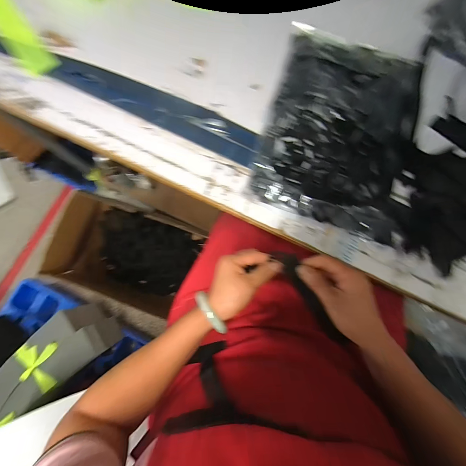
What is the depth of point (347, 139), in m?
0.396
